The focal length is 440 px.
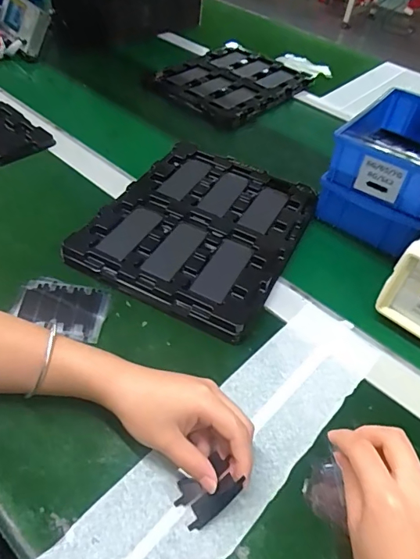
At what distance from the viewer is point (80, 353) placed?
13.94 inches

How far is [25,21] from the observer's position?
803mm

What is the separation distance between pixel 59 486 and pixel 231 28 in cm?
116.9

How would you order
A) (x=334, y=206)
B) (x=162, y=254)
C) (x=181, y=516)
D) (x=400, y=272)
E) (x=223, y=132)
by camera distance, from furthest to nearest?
1. (x=223, y=132)
2. (x=334, y=206)
3. (x=162, y=254)
4. (x=400, y=272)
5. (x=181, y=516)

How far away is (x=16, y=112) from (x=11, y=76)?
22.6cm

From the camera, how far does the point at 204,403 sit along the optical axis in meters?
0.332

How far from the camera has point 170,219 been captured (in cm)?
53.2

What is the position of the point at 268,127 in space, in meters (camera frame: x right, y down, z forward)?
(0.103, -0.269, 0.776)

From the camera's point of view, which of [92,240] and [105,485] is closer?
[105,485]

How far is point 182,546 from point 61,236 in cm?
34.0

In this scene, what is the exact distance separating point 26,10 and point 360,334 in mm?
813

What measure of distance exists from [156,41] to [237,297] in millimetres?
782

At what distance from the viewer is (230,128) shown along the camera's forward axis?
2.561ft

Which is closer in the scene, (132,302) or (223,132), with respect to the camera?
(132,302)

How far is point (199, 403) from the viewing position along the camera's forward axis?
332 mm

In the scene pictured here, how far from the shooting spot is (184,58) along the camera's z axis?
0.957 metres

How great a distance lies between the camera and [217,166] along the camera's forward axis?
24.60 inches

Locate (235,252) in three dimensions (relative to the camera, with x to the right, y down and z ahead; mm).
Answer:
(28, -31, 507)

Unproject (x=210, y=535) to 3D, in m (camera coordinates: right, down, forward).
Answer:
(0.000, 0.184, 0.329)

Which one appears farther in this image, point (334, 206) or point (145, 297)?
point (334, 206)

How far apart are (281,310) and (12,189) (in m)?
0.380

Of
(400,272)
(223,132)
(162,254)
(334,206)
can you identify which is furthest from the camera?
(223,132)

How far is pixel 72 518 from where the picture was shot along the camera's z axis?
0.323m
